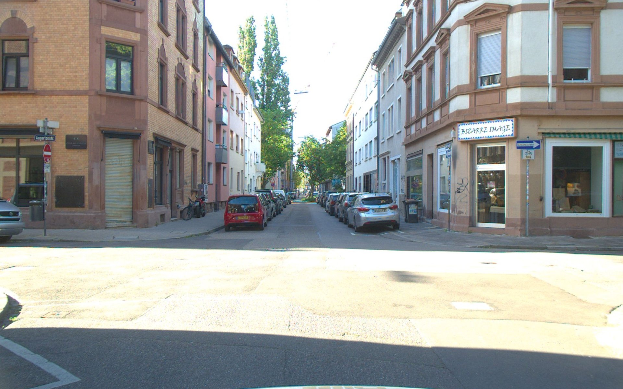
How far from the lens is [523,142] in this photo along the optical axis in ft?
57.7

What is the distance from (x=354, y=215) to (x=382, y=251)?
8.51 m

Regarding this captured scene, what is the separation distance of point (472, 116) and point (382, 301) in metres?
13.2

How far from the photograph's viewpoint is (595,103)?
694 inches

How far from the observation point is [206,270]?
10.2m

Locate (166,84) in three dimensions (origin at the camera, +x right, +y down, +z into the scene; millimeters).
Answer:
(-6661, -4541, 23332)

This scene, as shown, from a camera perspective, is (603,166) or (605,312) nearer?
(605,312)

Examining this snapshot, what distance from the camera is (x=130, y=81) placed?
2014cm

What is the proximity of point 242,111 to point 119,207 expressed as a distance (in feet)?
98.5

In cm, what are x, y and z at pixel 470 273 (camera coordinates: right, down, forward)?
(293, 149, 999)

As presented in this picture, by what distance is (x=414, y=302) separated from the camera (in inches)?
286

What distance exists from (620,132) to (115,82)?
1808 centimetres

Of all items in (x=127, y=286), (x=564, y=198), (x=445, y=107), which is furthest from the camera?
(x=445, y=107)

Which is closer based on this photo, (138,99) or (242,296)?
(242,296)

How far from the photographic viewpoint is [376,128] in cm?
4222

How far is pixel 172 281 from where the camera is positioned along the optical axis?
8.99m

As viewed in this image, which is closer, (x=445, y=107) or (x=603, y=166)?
(x=603, y=166)

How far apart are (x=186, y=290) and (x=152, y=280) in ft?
4.78

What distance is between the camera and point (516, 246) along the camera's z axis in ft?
50.7

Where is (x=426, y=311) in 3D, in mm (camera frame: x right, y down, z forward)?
(1422, 1486, 6798)

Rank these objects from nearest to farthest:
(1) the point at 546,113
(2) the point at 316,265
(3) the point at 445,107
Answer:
(2) the point at 316,265
(1) the point at 546,113
(3) the point at 445,107

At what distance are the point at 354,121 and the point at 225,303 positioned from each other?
178 feet

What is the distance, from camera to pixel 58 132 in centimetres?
1904
